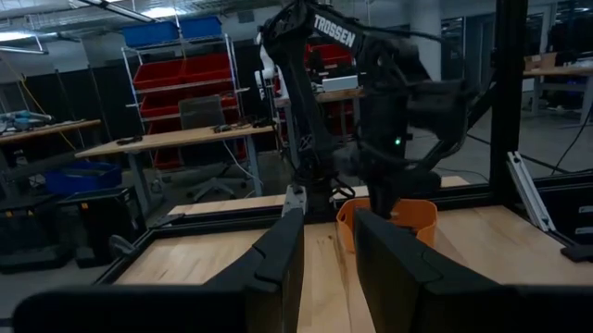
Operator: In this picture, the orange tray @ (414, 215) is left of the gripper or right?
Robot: right
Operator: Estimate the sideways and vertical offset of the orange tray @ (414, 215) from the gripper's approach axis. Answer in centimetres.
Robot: 18.0 centimeters right, 18.6 centimeters down
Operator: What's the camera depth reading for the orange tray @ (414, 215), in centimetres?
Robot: 49.4 centimeters
